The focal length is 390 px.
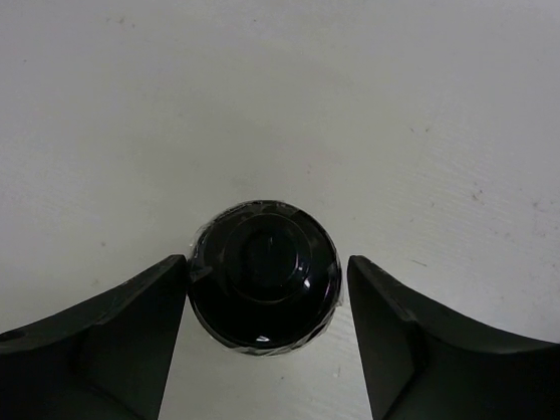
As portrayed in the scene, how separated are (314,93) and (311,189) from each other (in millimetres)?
77

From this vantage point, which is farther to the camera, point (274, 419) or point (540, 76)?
point (540, 76)

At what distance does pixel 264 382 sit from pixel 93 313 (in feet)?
0.542

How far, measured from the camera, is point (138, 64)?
29.5 centimetres

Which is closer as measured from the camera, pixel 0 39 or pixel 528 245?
pixel 528 245

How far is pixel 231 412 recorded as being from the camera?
22.3 cm

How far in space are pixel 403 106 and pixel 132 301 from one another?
0.259 m

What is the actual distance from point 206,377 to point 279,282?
5.26 inches

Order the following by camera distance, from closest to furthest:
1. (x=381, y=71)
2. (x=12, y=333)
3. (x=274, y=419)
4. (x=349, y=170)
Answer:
1. (x=12, y=333)
2. (x=274, y=419)
3. (x=349, y=170)
4. (x=381, y=71)

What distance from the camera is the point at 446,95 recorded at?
302mm

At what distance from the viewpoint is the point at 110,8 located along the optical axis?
0.311 meters

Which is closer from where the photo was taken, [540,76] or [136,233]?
[136,233]

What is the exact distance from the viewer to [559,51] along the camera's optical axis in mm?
323

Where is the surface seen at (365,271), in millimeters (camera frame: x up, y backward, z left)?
(-19, -121, -27)

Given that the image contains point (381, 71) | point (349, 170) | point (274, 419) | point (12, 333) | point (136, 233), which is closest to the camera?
point (12, 333)

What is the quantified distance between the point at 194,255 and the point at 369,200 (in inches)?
6.39

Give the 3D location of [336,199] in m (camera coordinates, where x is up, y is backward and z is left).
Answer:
(0.007, -0.269, -0.039)

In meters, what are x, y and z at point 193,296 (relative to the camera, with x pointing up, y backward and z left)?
(-0.030, -0.135, 0.030)

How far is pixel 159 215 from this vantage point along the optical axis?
258mm

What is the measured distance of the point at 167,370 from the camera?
0.122 metres

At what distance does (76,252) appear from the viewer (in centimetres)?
24.7

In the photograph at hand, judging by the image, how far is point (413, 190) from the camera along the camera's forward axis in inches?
10.82

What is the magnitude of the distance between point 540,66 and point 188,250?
311 millimetres
